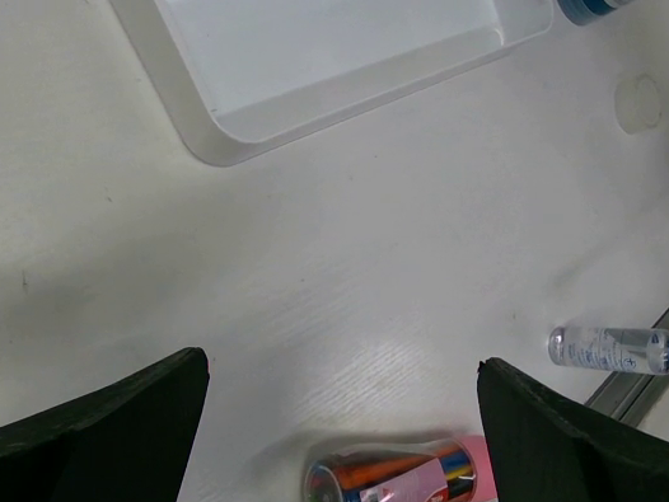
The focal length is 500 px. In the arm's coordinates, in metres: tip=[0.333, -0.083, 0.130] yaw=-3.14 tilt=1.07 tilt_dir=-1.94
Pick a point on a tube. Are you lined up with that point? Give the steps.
Tube: at (392, 487)
Going straight down, the gripper lands at: (216, 356)
Gap right in the picture ≈ 0.081 m
Gap up in the picture ≈ -0.067 m
Picture right, in the arm's axes = (cos(yaw), sin(yaw)) = (cos(-3.14), sin(-3.14)) = (-1.000, -0.002)
Picture up, in the arm's axes = (-sin(yaw), cos(yaw)) = (0.002, -1.000)
Move = gap right × picture right + gap up × picture up = 0.081 × (-1.000, -0.002) + (-0.067) × (0.002, -1.000) = (-0.081, 0.067) m
Target = tip + move = (0.333, -0.083) + (-0.081, 0.067) = (0.252, -0.016) m
Length of the move = √((-0.081)² + 0.067²) = 0.105 m
Lined up (within 0.02 m)? 0.105 ≥ 0.02, so no
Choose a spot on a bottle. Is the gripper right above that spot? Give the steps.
Bottle: at (646, 348)
Going straight down, the gripper lands at: (216, 356)
Gap right in the picture ≈ 0.272 m
Gap up in the picture ≈ 0.005 m
Picture right, in the arm's axes = (cos(yaw), sin(yaw)) = (cos(-3.14), sin(-3.14)) = (-1.000, -0.002)
Picture up, in the arm's axes = (-sin(yaw), cos(yaw)) = (0.002, -1.000)
Move = gap right × picture right + gap up × picture up = 0.272 × (-1.000, -0.002) + 0.005 × (0.002, -1.000) = (-0.272, -0.006) m
Target = tip + move = (0.333, -0.083) + (-0.272, -0.006) = (0.061, -0.089) m
Length of the move = √((-0.272)² + (-0.006)²) = 0.272 m
Lined up (within 0.02 m)? 0.272 ≥ 0.02, so no
